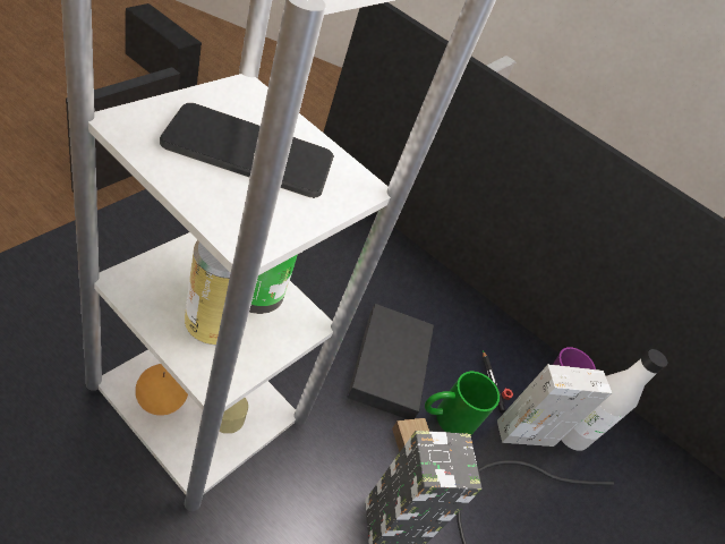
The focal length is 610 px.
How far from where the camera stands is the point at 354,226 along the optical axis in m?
1.227

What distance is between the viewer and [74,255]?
3.237ft

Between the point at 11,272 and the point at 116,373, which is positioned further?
the point at 11,272

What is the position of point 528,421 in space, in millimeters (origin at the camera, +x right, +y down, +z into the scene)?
(252, 227, 934)

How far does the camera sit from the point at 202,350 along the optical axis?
671 millimetres

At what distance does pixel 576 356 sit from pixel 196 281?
2.353 ft

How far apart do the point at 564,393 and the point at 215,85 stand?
2.048 feet

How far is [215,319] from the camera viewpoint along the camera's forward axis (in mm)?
642

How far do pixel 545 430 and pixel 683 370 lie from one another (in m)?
0.482

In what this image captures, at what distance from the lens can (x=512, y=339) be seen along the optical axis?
114.4 centimetres

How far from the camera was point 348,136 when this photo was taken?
4.985 ft

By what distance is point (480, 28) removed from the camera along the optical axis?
465 millimetres

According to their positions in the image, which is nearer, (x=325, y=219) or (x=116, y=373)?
(x=325, y=219)

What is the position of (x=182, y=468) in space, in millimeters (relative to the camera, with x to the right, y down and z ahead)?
(-234, 256, 801)

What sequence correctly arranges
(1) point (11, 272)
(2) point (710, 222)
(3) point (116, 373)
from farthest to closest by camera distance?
1. (2) point (710, 222)
2. (1) point (11, 272)
3. (3) point (116, 373)

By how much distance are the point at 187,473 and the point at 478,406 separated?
45.6cm

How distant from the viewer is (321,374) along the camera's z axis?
804 millimetres

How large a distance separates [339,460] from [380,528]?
0.128 meters

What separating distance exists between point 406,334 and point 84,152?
2.025 feet

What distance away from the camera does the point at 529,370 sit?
1.105 metres

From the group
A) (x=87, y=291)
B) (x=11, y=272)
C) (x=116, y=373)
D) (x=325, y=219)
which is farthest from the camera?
(x=11, y=272)

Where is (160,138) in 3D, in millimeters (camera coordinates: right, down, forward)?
(-177, -117, 538)
